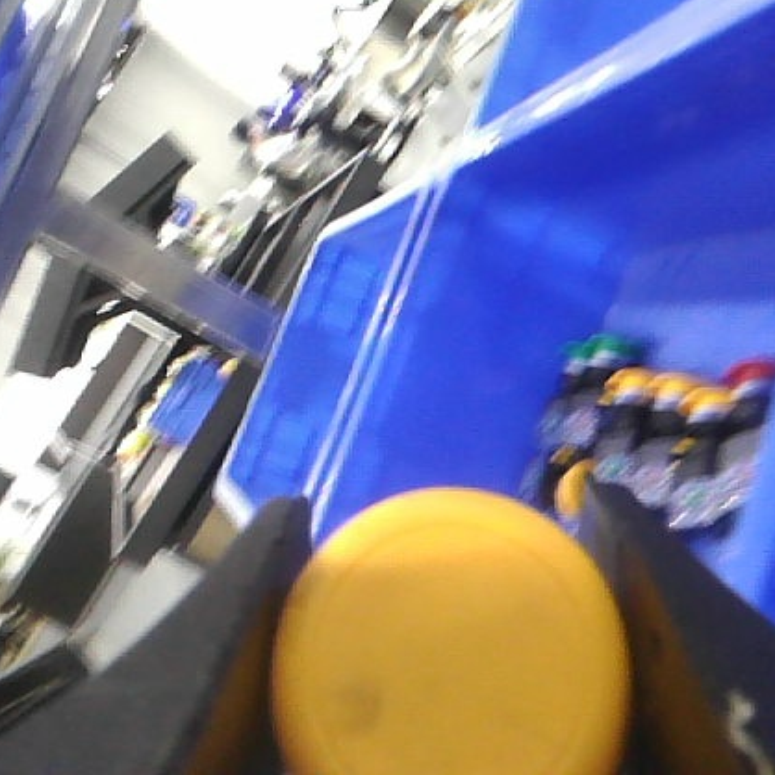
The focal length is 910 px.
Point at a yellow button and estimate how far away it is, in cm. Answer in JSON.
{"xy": [453, 644], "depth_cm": 9.5}
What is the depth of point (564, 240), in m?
0.679
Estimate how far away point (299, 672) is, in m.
0.094
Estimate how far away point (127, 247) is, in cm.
105.1
